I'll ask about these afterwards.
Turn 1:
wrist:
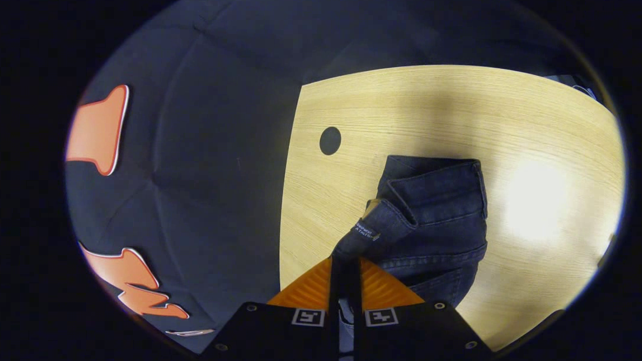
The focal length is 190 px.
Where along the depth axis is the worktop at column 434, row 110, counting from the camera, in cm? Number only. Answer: 19.4
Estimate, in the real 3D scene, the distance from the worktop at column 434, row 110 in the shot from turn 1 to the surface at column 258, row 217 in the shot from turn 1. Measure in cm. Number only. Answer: 42.4
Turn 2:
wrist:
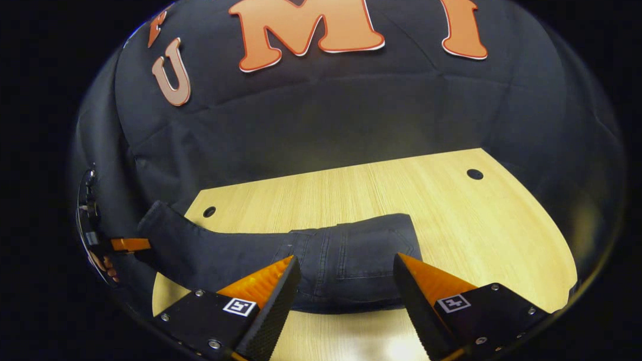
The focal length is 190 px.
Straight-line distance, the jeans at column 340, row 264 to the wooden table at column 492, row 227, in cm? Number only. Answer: 31.5
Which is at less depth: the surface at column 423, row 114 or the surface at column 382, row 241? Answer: surface at column 382, row 241
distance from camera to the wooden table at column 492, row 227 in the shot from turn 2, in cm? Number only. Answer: 24.9
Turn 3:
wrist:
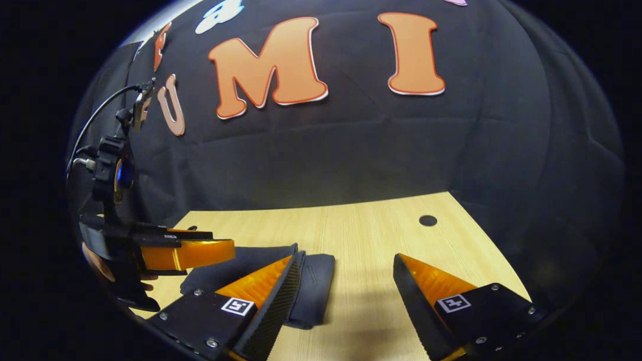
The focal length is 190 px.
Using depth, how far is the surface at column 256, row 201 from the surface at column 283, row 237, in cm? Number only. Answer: 23.3
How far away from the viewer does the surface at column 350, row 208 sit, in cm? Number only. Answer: 54.5
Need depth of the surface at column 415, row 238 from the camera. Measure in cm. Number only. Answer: 38.5
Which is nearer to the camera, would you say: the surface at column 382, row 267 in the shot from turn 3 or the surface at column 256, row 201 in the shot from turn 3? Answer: surface at column 382, row 267 in the shot from turn 3
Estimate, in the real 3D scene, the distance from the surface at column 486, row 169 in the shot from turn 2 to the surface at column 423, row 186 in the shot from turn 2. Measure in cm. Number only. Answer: 25.8
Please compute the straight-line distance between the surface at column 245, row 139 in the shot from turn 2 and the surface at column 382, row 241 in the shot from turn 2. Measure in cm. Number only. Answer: 45.7
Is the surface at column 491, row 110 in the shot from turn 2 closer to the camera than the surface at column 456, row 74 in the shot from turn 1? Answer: no
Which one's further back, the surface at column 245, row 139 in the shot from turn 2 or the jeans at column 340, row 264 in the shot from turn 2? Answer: surface at column 245, row 139 in the shot from turn 2
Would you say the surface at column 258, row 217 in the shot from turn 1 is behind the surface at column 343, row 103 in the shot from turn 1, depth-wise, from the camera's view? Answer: yes
